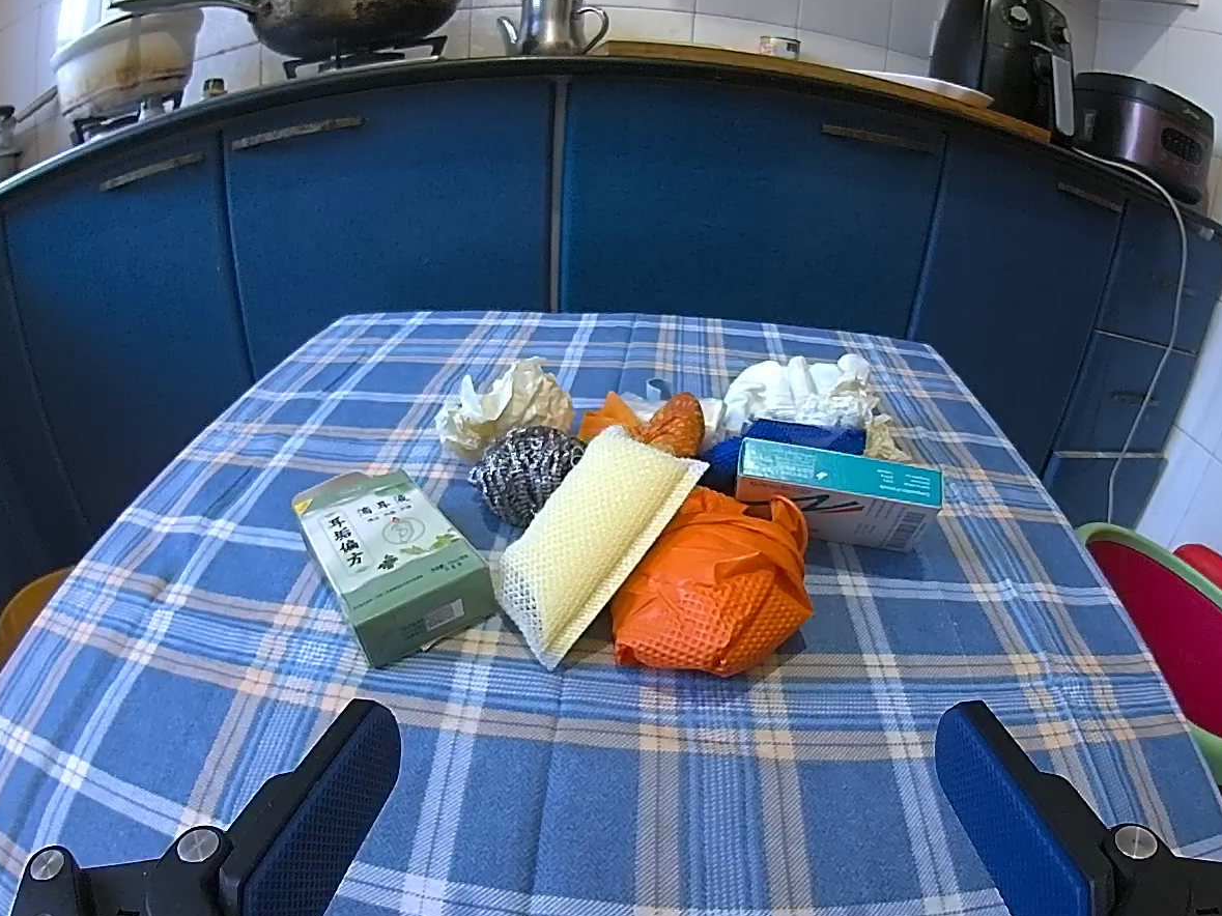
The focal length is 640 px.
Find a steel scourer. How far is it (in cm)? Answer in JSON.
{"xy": [523, 465], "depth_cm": 26.7}
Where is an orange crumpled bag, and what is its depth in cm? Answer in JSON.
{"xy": [715, 595], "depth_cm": 21.2}
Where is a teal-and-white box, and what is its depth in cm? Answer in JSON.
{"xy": [840, 496], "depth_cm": 26.1}
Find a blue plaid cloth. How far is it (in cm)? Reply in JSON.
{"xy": [586, 900], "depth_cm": 15.7}
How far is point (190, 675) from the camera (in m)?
0.196
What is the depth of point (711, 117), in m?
0.586
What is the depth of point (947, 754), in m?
0.103
